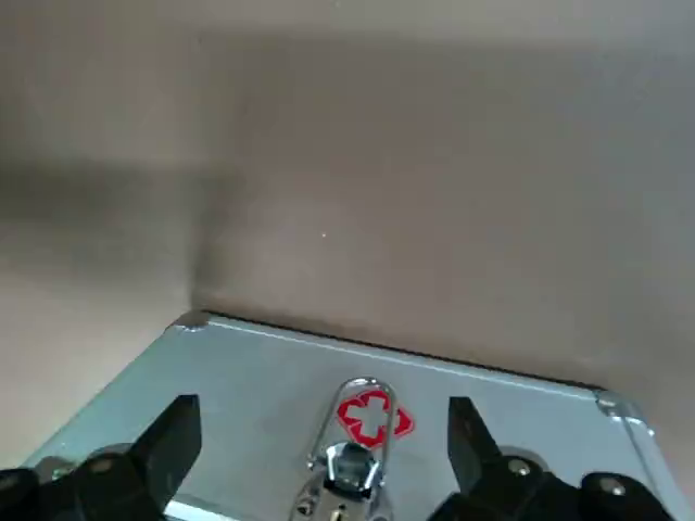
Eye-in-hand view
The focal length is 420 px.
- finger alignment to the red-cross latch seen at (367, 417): right 1.6cm, down 1.9cm
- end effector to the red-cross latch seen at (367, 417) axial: 2.6cm
